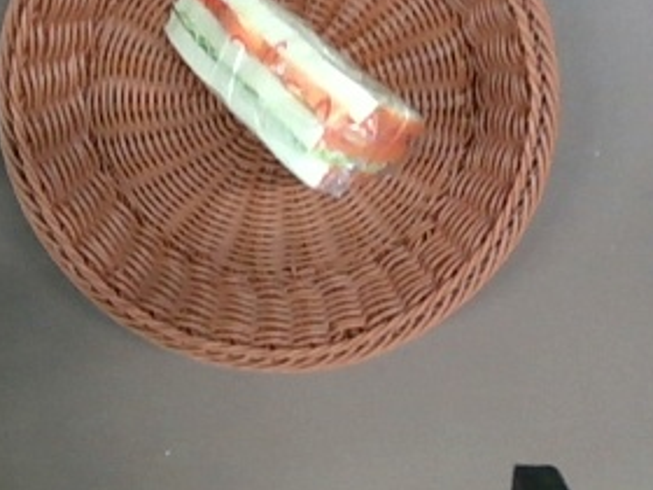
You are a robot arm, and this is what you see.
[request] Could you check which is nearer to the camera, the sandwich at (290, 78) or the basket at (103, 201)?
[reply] The sandwich.
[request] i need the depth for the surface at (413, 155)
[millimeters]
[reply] About 517 mm.
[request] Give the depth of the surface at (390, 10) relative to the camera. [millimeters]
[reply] About 491 mm.
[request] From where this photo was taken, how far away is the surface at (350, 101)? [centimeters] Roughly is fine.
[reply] About 40 cm.
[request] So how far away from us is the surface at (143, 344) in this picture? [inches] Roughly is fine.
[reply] About 22 in.
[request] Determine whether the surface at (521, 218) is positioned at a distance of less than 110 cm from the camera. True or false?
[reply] True.
